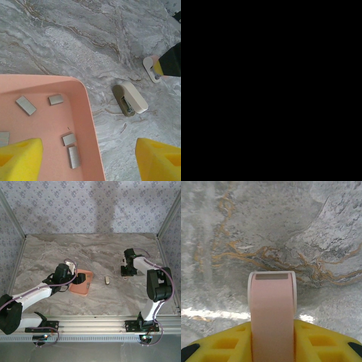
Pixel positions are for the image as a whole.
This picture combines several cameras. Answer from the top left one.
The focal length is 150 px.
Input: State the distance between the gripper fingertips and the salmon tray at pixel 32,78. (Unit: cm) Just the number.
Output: 11.2
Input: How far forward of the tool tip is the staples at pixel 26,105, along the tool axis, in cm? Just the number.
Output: 9.4
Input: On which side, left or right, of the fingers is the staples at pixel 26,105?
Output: left
